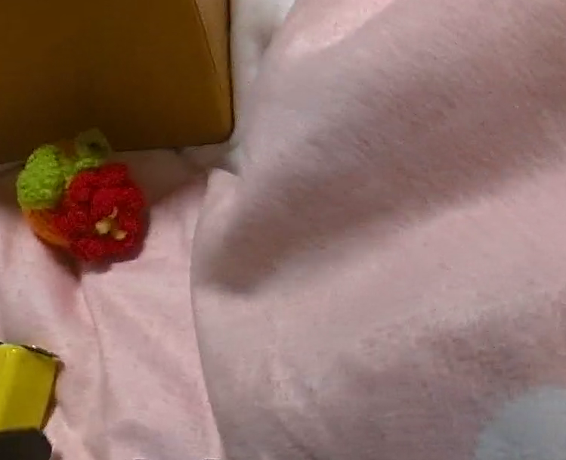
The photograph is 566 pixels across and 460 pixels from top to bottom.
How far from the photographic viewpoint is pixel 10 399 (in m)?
0.158

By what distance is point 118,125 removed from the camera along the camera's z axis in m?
0.218

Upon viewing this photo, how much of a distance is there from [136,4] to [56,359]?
12.2cm

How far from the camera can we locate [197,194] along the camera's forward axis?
8.34 inches

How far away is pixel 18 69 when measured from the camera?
0.614ft

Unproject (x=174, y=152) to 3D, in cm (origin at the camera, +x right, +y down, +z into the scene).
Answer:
(-4.3, -3.2, 22.9)

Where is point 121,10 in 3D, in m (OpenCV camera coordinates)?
(-0.048, -0.072, 0.166)

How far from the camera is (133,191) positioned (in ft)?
0.658

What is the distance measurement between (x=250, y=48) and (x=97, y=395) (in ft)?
0.463

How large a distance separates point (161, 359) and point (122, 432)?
26 mm

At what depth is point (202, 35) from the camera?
0.179 meters

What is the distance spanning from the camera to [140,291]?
189 mm

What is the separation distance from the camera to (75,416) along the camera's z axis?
0.555ft

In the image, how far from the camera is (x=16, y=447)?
0.137 metres

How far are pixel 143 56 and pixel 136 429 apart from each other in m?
0.123

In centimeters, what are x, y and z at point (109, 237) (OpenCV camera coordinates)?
(-6.2, 0.2, 19.6)
